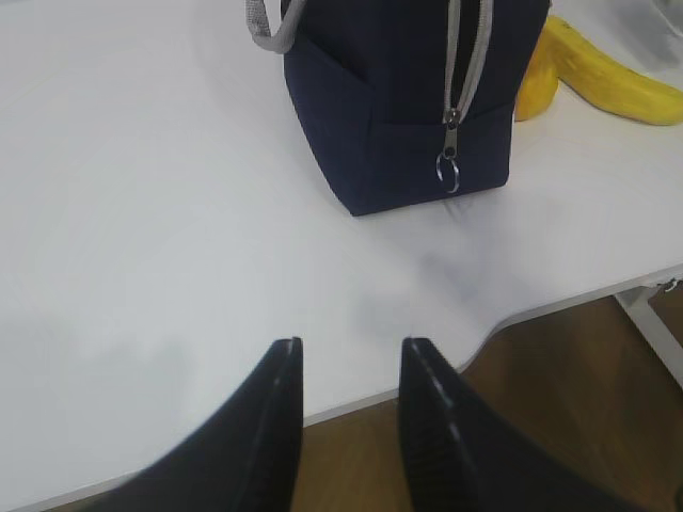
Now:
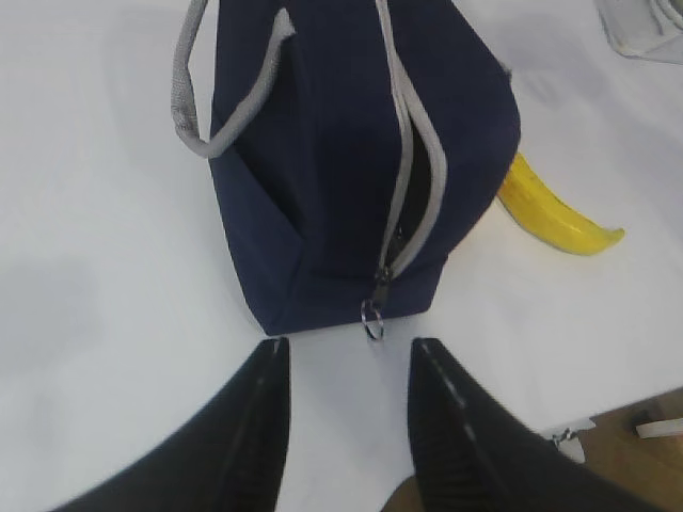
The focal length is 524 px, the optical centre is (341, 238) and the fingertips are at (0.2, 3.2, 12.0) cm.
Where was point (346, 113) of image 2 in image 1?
out of view
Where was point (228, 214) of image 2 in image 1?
[305, 111]
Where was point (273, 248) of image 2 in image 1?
[347, 113]
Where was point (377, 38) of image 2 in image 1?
out of view
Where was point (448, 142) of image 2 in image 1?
out of view
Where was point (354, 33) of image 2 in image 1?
out of view
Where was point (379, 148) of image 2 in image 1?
out of view
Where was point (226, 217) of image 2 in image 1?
[304, 116]
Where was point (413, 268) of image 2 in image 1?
[479, 109]
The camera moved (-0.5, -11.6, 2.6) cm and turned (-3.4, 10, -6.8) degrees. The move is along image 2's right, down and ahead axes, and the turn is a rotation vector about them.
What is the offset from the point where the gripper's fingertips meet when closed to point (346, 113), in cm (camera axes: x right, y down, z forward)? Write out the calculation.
In image 1: out of view, so can't triangulate
Estimated depth ≈ 23.0 cm
Right of the camera = (x − centre x) × depth / focal length = (346 − 341) × 23.0 / 524 = 0.2 cm
Down from the camera = (y − centre y) × depth / focal length = (113 − 238) × 23.0 / 524 = -5.5 cm
Offset = (right, down, depth) − fingertips = (0.2, -5.5, 23.0) − (0.2, 3.2, 12.0) = (0.0, -8.7, 11.0) cm
Between the fingers? no
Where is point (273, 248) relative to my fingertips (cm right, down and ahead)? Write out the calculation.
In image 1: (347, 113)
Lens distortion: small
Corrected for the turn = (347, 113) rotated by (3.4, -10, 6.8) degrees = (272, 74)
Disparity in y = 74 − 248 = -174 px
Pixels from centre = 74 − 238 = -164 px
Depth = (focal length × move down − pixels from centre × move ahead) / disparity = (524 × (-11.6) − (-164) × 2.6) / (-174) = (-6078.4 − (-426.4)) / (-174) = -5652 / (-174) = 32.5 cm
Right of the camera = (x − centre x) × depth / focal length = (273 − 341) × 32.5 / 524 = -4.2 cm
Down from the camera = (y − centre y) × depth / focal length = (248 − 238) × 32.5 / 524 = 0.6 cm
Offset = (right, down, depth) − fingertips = (-4.2, 0.6, 32.5) − (0.2, 3.2, 12.0) = (-4.4, -2.6, 20.5) cm
Between the fingers? no
